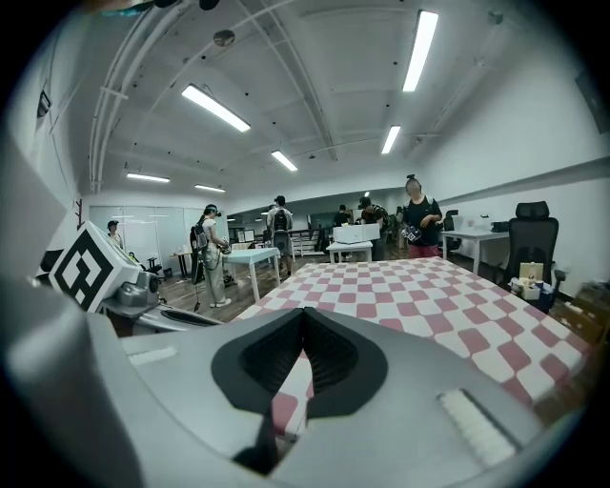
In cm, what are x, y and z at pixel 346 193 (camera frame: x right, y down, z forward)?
(140.6, -162.0, 473.8)

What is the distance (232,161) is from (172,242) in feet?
11.843

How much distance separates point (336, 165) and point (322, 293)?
16.591 feet

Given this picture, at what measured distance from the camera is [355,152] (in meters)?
4.333

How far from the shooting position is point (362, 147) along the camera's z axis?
12.994 feet

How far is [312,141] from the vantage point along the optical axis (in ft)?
12.393

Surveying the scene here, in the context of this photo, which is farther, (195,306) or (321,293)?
(195,306)

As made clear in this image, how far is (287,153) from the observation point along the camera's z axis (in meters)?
4.350

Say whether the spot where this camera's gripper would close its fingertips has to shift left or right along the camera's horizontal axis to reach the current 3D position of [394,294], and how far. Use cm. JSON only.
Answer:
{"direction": "right", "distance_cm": 34.7}

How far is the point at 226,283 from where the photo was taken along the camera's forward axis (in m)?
2.932

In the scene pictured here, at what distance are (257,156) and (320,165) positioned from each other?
7.239ft

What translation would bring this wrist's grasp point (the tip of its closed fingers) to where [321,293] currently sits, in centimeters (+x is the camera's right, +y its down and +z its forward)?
(7.7, 17.9, 50.0)

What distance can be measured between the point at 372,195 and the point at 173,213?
756.4 centimetres

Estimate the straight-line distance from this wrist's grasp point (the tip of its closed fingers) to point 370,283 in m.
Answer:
0.627

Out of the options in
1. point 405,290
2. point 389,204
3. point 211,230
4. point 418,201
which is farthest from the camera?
point 389,204

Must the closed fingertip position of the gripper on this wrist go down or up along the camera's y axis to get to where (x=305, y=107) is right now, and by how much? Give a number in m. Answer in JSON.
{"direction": "up", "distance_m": 2.851}

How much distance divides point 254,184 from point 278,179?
3.500 feet

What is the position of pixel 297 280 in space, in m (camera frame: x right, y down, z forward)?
(-0.044, 0.232, 0.802)

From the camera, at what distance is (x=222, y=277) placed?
6.782ft

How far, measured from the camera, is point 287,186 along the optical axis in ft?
17.092

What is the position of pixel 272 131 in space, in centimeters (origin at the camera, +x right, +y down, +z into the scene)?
(-85.6, -278.9, 313.0)

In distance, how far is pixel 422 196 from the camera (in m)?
1.474

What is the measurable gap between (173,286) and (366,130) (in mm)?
6513

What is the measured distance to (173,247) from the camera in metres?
4.113

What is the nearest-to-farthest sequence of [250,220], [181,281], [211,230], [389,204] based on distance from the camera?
[211,230] < [181,281] < [389,204] < [250,220]

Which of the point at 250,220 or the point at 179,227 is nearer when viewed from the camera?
the point at 179,227

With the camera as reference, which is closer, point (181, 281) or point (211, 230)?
point (211, 230)
